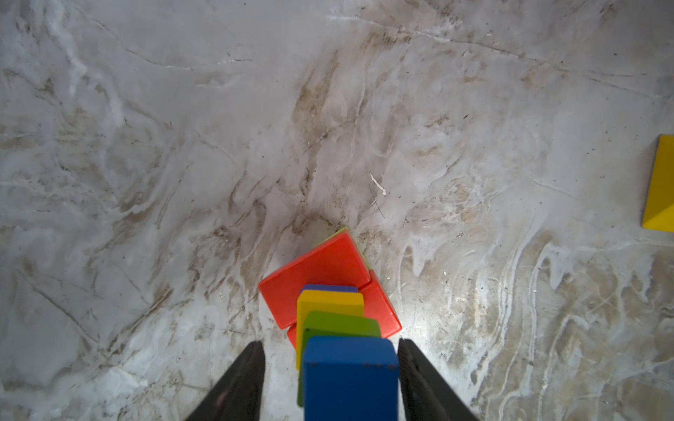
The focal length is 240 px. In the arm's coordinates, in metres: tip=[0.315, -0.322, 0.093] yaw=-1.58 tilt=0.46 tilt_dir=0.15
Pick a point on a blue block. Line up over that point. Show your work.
Blue block: pixel (349, 367)
Where the gripper would land: (331, 358)
Offset right in the image ≈ 0.008 m
Offset up in the image ≈ 0.009 m (as if seen from straight overhead; perspective puts the point's pixel below the landing spot)
Image right, in the arm's axes = (cos(yaw), sin(yaw)) = (cos(-1.58), sin(-1.58)) = (-0.009, -1.000)
Image up, in the arm's axes = (-sin(yaw), cos(yaw)) = (1.000, -0.009)
Move = offset right * image right + offset up * image up = 0.008 * (-0.009, -1.000) + 0.009 * (1.000, -0.009) = (0.009, -0.008) m
New position = tip + move = (0.315, -0.322) + (0.009, -0.008) = (0.324, -0.330) m
Length of the move = sqrt(0.009^2 + (-0.008)^2) = 0.012 m
Already lined up (within 0.02 m)? 0.012 < 0.02, so yes
